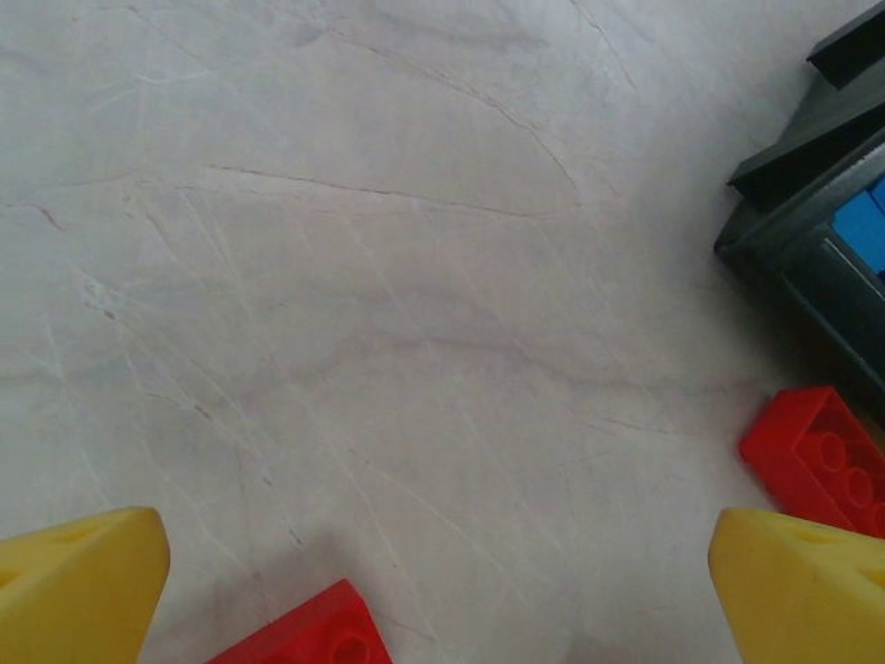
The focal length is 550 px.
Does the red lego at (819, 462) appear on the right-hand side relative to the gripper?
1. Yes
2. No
1.
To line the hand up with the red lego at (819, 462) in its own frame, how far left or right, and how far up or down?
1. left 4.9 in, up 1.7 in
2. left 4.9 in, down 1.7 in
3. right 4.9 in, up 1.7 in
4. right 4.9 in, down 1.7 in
4.
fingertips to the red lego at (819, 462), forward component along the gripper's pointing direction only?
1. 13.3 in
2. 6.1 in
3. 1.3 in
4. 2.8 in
4.
